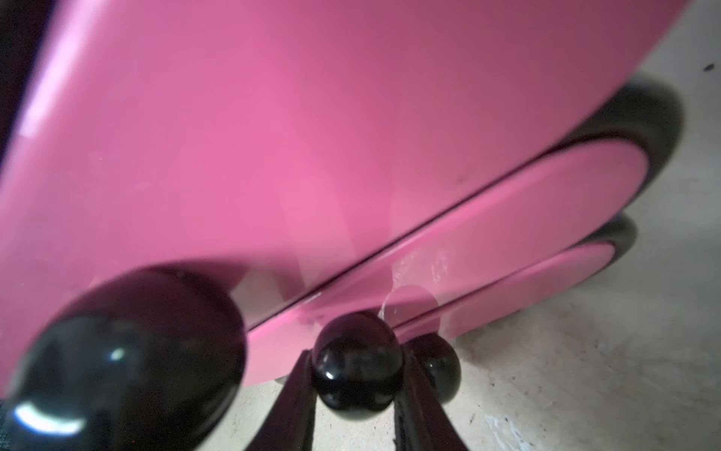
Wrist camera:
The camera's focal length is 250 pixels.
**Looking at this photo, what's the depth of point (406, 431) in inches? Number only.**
3.0

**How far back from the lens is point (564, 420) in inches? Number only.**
4.6

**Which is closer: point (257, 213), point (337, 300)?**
point (257, 213)

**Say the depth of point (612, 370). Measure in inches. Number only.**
4.4

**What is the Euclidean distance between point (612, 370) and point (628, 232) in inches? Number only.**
2.5

